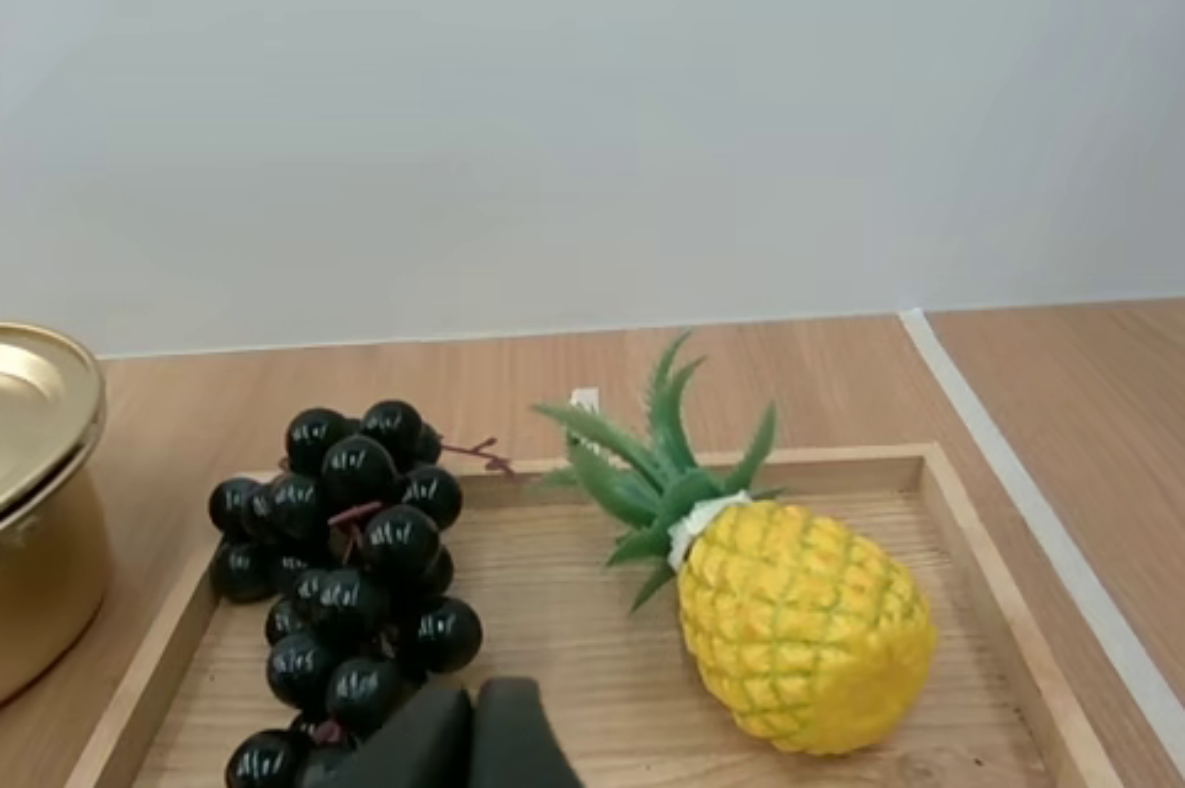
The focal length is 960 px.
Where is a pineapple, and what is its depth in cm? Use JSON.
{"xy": [806, 626], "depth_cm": 22.4}
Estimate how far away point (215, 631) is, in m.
0.312
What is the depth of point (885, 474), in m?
0.345
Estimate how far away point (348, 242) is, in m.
0.464
